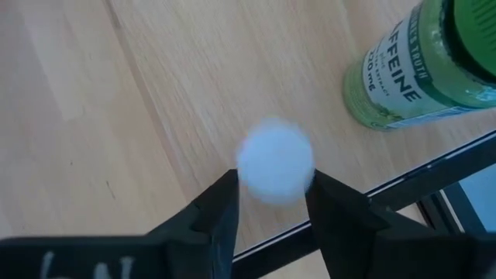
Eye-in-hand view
how far left right up down to get on the green bottle @ 422,78
[a] 5 centimeters to the right; 4 centimeters up
[b] 5 centimeters to the left; 4 centimeters up
[c] 5 centimeters to the left; 4 centimeters down
[d] 5 centimeters to the right; 4 centimeters down
=> a
